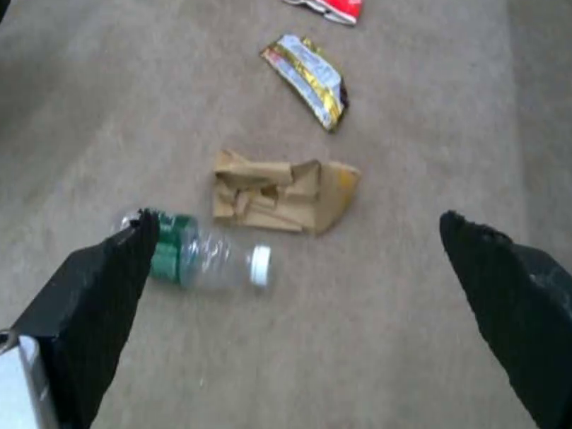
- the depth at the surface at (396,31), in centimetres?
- 65.0 centimetres
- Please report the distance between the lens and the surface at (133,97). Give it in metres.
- 0.567 metres
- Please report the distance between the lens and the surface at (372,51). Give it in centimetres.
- 61.9 centimetres
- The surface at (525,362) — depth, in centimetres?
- 9.0 centimetres
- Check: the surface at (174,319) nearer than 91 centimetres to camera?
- yes
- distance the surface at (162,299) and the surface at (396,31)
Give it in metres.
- 0.543 metres
